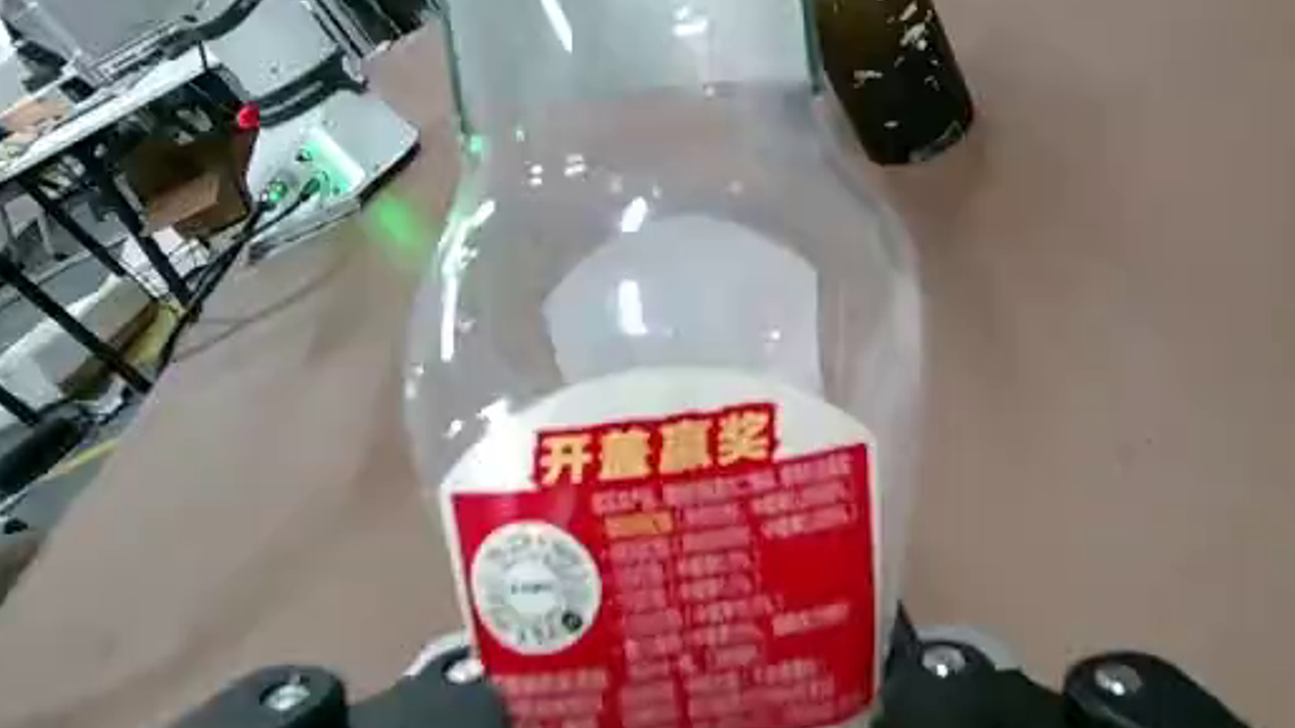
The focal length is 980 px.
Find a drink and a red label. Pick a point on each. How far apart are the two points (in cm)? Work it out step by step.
Drink: pixel (663, 346), depth ≈ 9.4 cm
Red label: pixel (673, 598), depth ≈ 9.2 cm
Gap across the image ≈ 2.4 cm
Depth gap = 9.4 − 9.2 = 0.2 cm
Distance = √(gap across the image² + depth gap²) = √(2.4² + 0.2²) = 2.4 cm
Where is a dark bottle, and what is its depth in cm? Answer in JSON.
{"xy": [880, 39], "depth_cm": 62.9}
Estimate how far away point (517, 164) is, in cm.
10.1
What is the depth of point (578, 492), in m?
0.089
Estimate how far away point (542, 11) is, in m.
0.099
